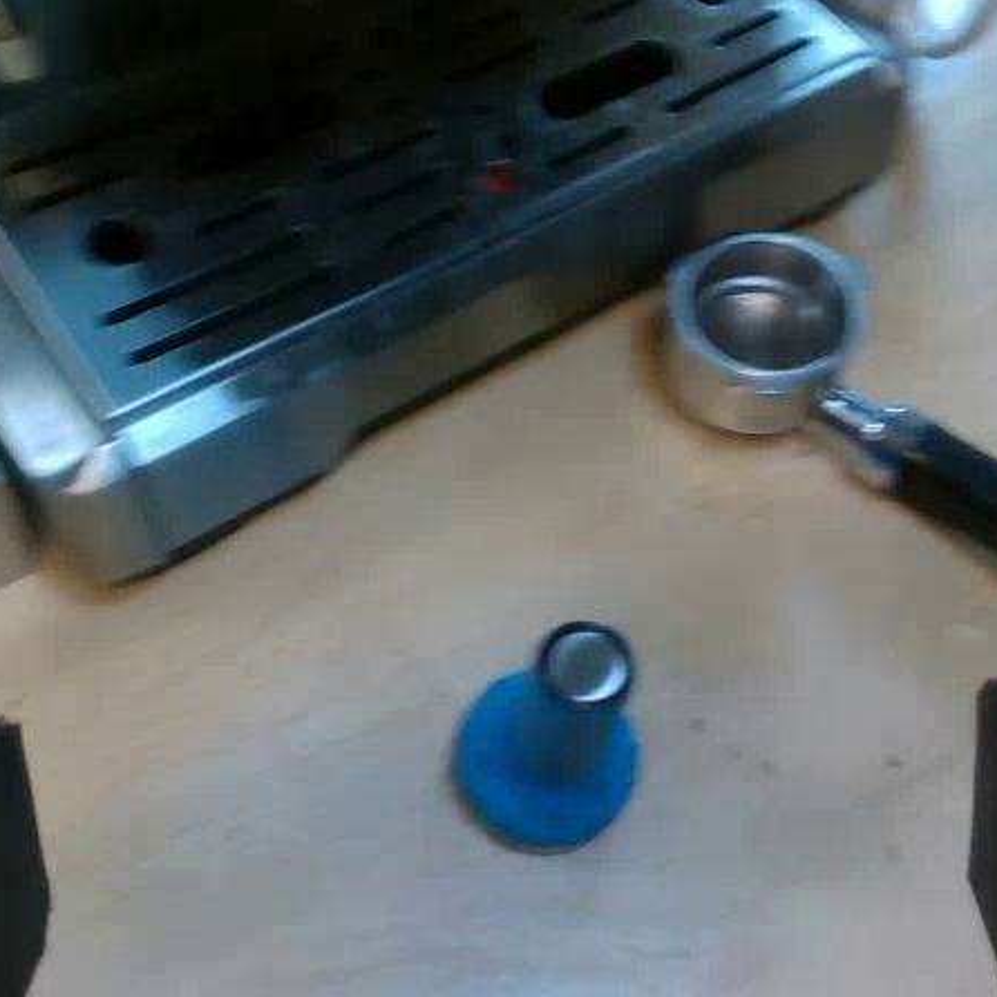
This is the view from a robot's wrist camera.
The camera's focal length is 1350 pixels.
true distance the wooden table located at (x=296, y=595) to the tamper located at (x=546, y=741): 10 cm
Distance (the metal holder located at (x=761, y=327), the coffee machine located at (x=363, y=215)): 14 cm
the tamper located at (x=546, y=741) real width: 5 cm
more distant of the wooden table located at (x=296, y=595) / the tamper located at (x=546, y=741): the wooden table
